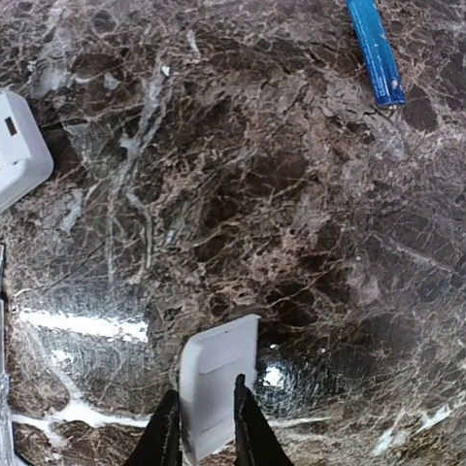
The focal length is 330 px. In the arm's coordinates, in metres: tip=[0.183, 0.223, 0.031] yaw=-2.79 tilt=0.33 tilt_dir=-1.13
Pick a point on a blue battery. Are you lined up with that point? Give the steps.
Blue battery: at (380, 58)
Spot straight below the gripper: (206, 402)
Gap right in the image ≈ 0.057 m
Gap up in the image ≈ 0.110 m
Image right, in the arm's axes = (cos(yaw), sin(yaw)) = (cos(-2.79), sin(-2.79)) = (-0.939, -0.344)
Image up, in the arm's axes = (-sin(yaw), cos(yaw)) = (0.344, -0.939)
Move = gap right × image right + gap up × image up = 0.057 × (-0.939, -0.344) + 0.110 × (0.344, -0.939) = (-0.016, -0.123) m
Goal = tip + move = (0.183, 0.223) + (-0.016, -0.123) = (0.167, 0.100) m
Length of the move = √((-0.016)² + (-0.123)²) = 0.124 m
Lined up (within 0.02 m)? 0.124 ≥ 0.02, so no
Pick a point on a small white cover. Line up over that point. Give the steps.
Small white cover: at (219, 353)
Spot straight below the gripper: (206, 402)
Gap right in the image ≈ 0.004 m
Gap up in the image ≈ 0.014 m
Image right, in the arm's axes = (cos(yaw), sin(yaw)) = (cos(-2.79), sin(-2.79)) = (-0.939, -0.344)
Image up, in the arm's axes = (-sin(yaw), cos(yaw)) = (0.344, -0.939)
Move = gap right × image right + gap up × image up = 0.004 × (-0.939, -0.344) + 0.014 × (0.344, -0.939) = (0.001, -0.015) m
Goal = tip + move = (0.183, 0.223) + (0.001, -0.015) = (0.184, 0.208) m
Length of the move = √(0.001² + (-0.015)²) = 0.015 m
Already lined up (within 0.02 m)? 0.015 < 0.02, so yes
